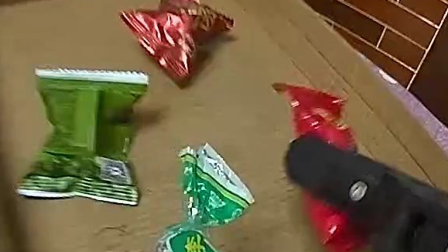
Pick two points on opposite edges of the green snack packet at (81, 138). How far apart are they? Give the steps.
Physical span ≈ 5.8 cm
Edges: (77, 195), (88, 70)
Span in the image = √((88 − 77)² + (195 − 70)²) = 125 px
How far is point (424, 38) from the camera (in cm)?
80.2
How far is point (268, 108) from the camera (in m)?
0.273
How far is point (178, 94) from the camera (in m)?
0.266
